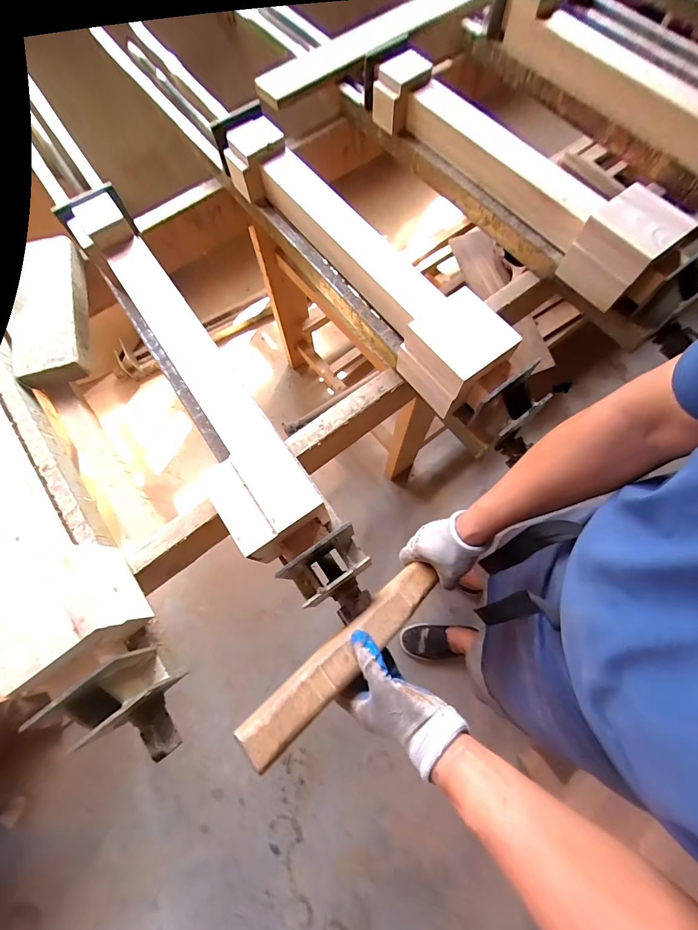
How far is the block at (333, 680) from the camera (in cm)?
46.7
